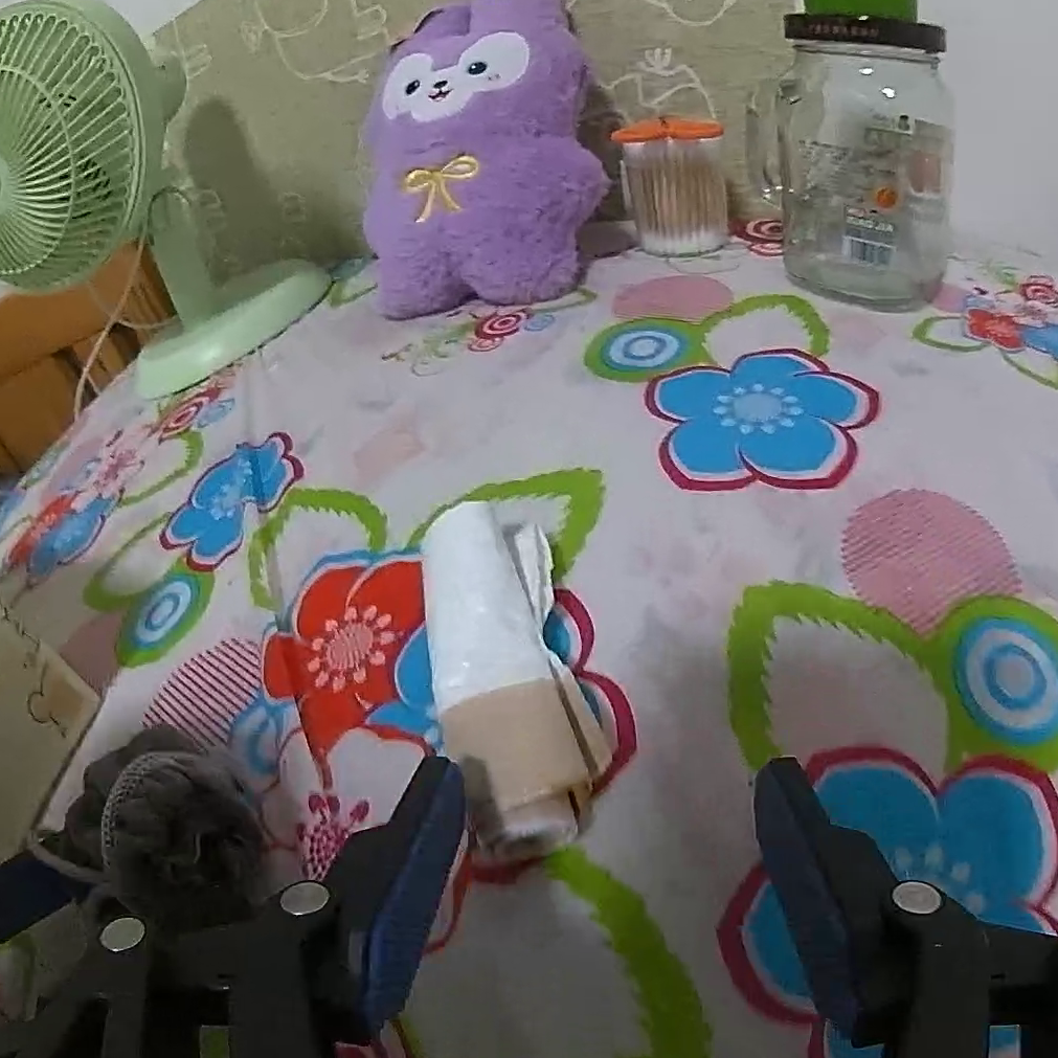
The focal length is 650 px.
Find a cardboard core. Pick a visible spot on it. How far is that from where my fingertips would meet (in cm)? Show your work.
Where the fingertips would meet: pixel (613, 787), depth ≈ 12.9 cm
Cardboard core: pixel (499, 666), depth ≈ 14.4 cm
Ahead = object depth - fingertip depth = 14.4 - 12.9 = 1.5 cm
Right of the fingertips ≈ -2.5 cm
Down from the fingertips ≈ -2.4 cm
Straight-line distance = √(ahead² + right² + down²) = √(1.5² + (-2.5)² + (-2.4)²) = 3.8 cm
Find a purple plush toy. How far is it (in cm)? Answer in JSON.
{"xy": [478, 153], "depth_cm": 25.8}
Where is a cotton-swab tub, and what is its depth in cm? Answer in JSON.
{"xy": [674, 186], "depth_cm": 29.2}
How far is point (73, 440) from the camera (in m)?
0.356
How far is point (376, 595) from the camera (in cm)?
18.8
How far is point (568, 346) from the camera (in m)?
0.267
